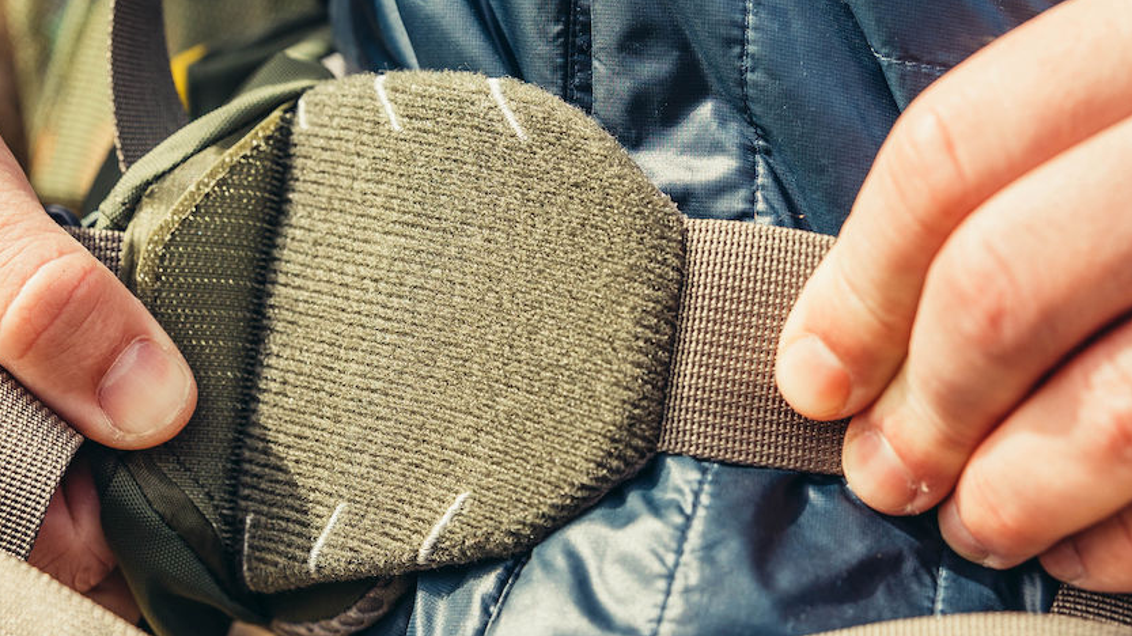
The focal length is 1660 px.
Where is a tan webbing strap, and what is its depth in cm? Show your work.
Location: (741, 349)
Edge pixels: (738, 222), (745, 464)
Apparent size = √((745 − 738)² + (464 − 222)²) = 242 px
Actual size ≈ 4.1 cm
Depth = focal length × actual size ÷ apparent size = 1660 × 4.1 ÷ 242 = 28.1 cm
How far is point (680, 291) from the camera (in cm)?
28.5
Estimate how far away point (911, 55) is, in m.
0.27
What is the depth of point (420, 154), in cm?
29.6
